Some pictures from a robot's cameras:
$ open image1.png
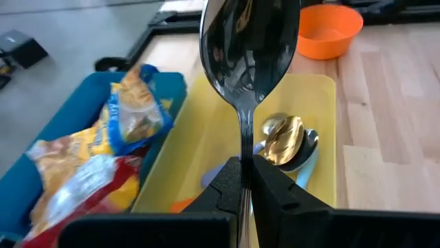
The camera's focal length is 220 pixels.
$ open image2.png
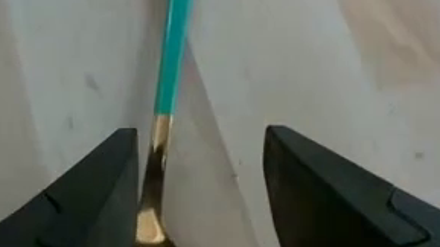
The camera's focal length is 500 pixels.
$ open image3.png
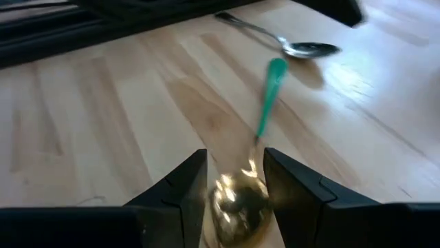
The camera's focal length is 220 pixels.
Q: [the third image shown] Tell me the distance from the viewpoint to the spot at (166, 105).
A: 20.5 cm
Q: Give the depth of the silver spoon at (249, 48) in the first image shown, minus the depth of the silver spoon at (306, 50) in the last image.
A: -12.6 cm
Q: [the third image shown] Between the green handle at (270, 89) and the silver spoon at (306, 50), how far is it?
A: 6.4 cm
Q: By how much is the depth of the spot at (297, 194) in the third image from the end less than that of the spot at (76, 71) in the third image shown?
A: 17.0 cm
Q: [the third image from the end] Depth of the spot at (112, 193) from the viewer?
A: 19.3 cm
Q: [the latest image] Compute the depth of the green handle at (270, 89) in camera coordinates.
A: 21.4 cm
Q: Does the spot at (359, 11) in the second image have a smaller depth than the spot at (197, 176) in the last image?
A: Nope
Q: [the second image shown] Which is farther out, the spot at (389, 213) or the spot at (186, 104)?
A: The spot at (186, 104)
